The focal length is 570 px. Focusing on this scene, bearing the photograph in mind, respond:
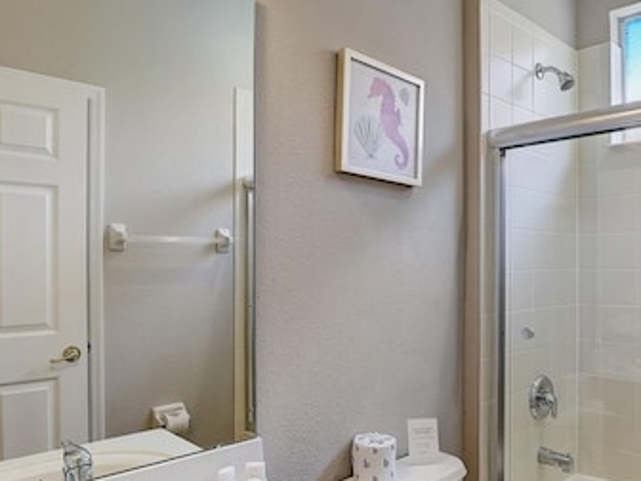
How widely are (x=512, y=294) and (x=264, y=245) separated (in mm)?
985

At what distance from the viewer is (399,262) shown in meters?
1.62

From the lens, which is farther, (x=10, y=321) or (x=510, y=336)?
(x=510, y=336)

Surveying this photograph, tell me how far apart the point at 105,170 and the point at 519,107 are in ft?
4.87

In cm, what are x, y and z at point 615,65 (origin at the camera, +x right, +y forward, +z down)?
(123, 231, -73)

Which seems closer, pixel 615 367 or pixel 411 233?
pixel 411 233

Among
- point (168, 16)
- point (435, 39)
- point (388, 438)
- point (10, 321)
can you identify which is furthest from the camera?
point (435, 39)

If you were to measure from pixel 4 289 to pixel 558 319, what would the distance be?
5.74 feet

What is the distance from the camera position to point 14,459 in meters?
1.00

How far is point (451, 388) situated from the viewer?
1786mm

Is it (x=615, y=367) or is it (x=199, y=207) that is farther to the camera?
(x=615, y=367)

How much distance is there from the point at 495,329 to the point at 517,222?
0.38 meters

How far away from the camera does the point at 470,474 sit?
180cm

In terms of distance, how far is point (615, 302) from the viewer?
200 centimetres

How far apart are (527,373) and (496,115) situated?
902 mm

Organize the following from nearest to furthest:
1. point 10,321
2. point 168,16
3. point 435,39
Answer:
point 10,321, point 168,16, point 435,39

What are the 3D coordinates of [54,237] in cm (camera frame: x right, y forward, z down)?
(-46, 106, 0)

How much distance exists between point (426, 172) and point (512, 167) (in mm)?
377

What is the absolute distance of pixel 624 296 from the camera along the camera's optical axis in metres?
1.99

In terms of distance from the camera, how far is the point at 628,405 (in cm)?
200

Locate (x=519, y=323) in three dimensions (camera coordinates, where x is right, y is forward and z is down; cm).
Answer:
(70, 192, 29)

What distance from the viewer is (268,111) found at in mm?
1339

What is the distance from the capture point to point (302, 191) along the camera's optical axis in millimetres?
1396
